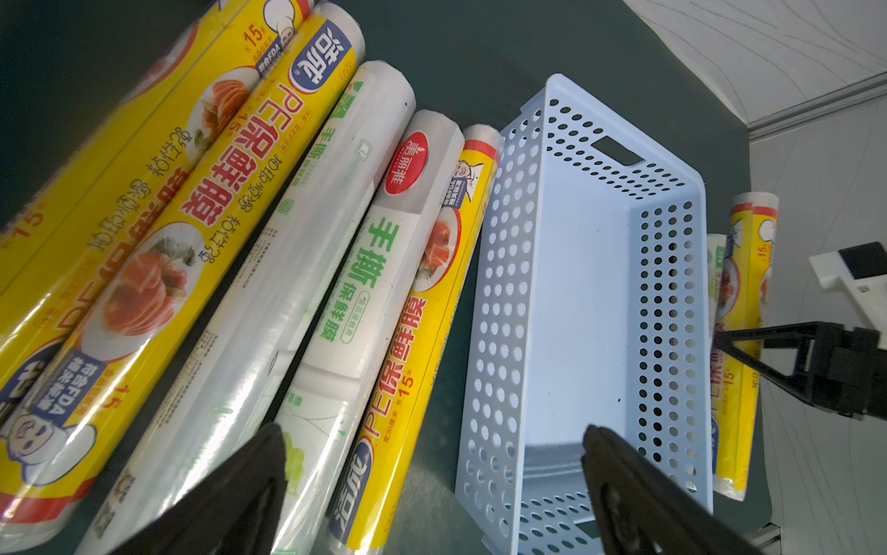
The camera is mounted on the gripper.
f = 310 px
<question>In this picture, the basket at (589, 332) is left of the gripper or right? Use a full sentence.</question>
<answer>From the hand's current position, the basket at (589, 332) is to the right.</answer>
<question>Gripper tips nearest to the yellow-labelled cylindrical plastic-wrap roll at (72, 417) or the slim white cylindrical plastic-wrap roll at (214, 407)? Use a full sentence.</question>
<answer>Relative to the fingertips, the closer of the yellow-labelled cylindrical plastic-wrap roll at (72, 417) and the slim white cylindrical plastic-wrap roll at (214, 407) is the slim white cylindrical plastic-wrap roll.</answer>
<question>what depth is the basket at (589, 332) at
Use mm. Roughly is fine. Use a full sentence.</question>
<answer>The estimated depth of the basket at (589, 332) from the camera is 359 millimeters.</answer>
